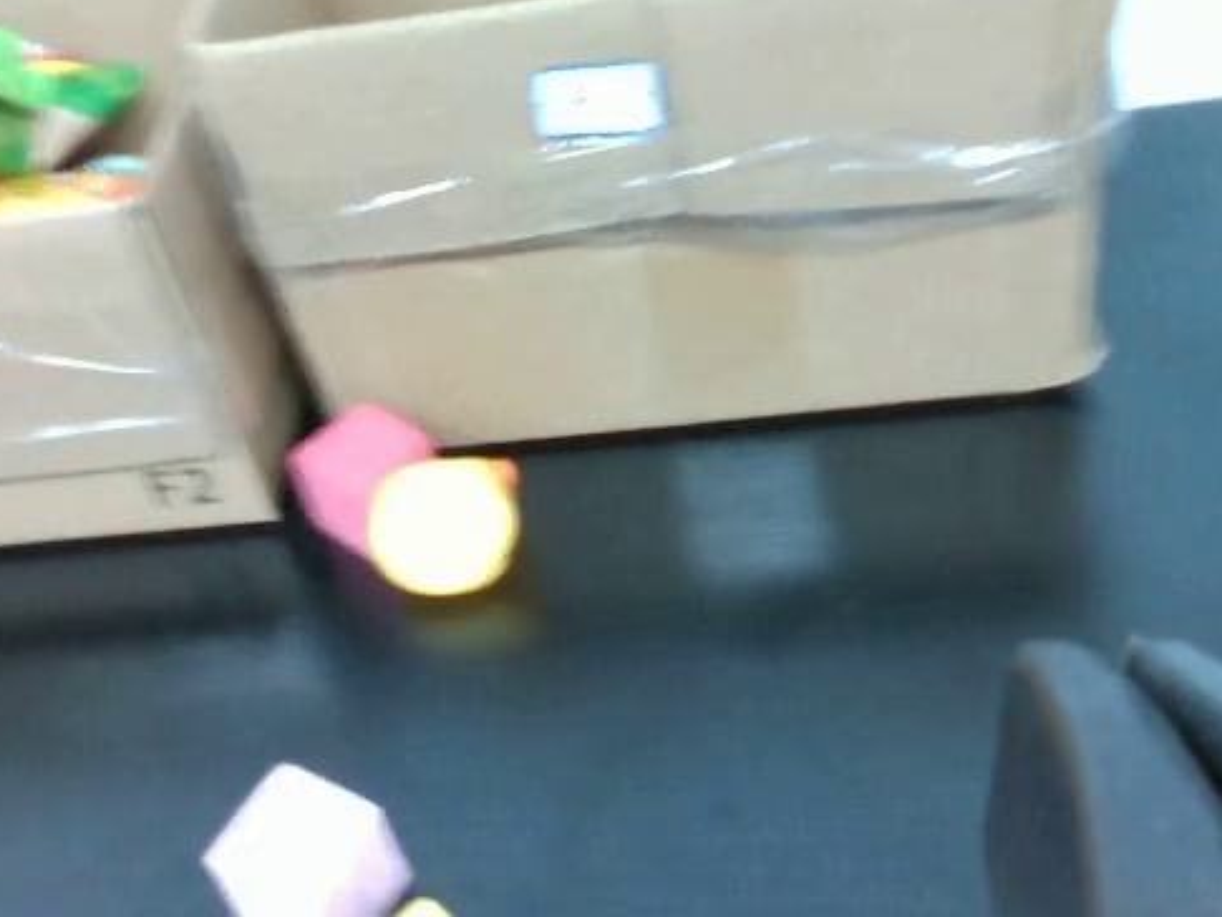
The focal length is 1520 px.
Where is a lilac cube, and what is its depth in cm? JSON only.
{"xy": [308, 847], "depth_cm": 42.3}
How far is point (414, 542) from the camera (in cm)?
52.1
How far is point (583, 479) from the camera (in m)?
0.563
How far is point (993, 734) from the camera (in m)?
0.449
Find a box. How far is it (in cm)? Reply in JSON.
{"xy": [671, 99], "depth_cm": 47.1}
